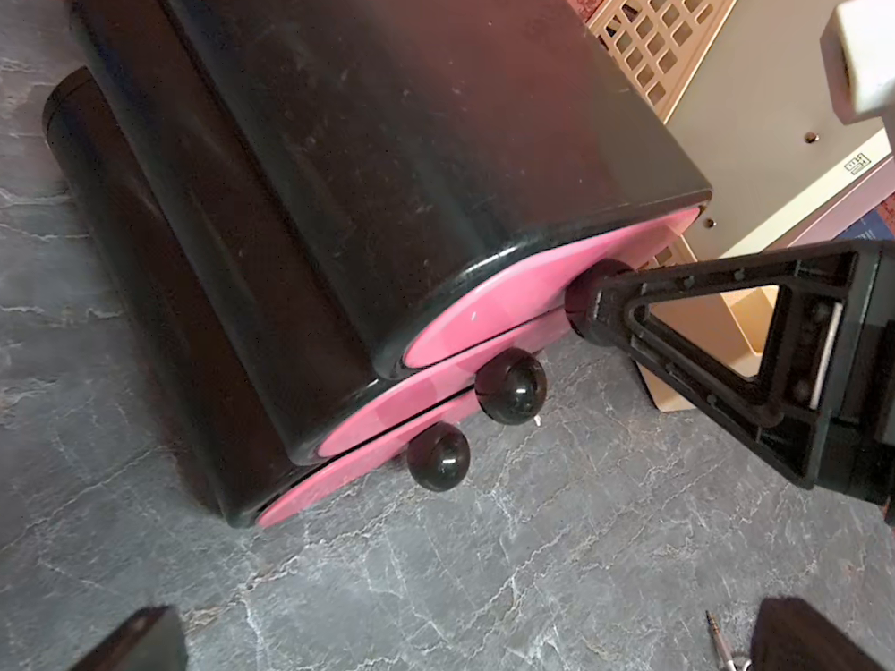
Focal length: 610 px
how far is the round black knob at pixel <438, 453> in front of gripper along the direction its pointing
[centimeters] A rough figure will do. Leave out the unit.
15
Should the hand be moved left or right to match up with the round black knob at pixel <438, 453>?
left
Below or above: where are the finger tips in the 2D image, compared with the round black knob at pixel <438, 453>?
below
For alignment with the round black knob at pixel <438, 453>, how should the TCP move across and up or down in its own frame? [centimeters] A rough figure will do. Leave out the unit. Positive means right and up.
[-1, -10]
